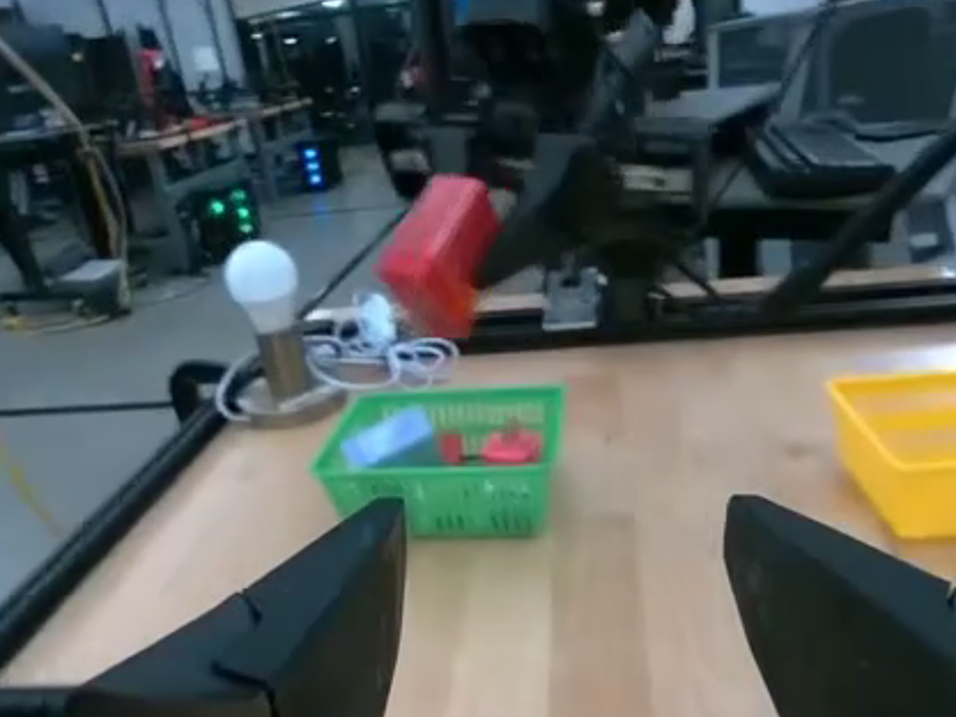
How far is the green tray at column 440, row 497 laterally from where the fingertips are?
a) right: 4.4 centimeters
b) left: 4.4 centimeters
Answer:
b
Compute the distance along the gripper's forward axis from the finger tips to the green tray at column 440, row 497.
a) 63.7 centimeters
b) 132.7 centimeters
c) 30.6 centimeters
d) 276.2 centimeters
Answer:
c
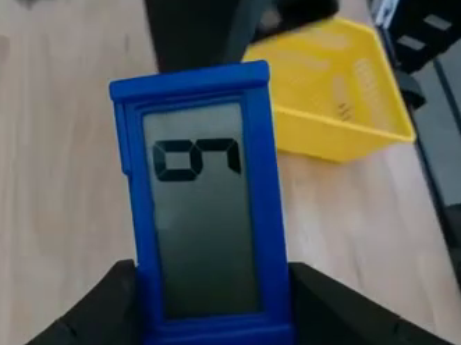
How far is the grey display at column 201, row 202 laterally from where the fingertips are? Give it in centimeters.
Answer:
left: 0.3 centimeters
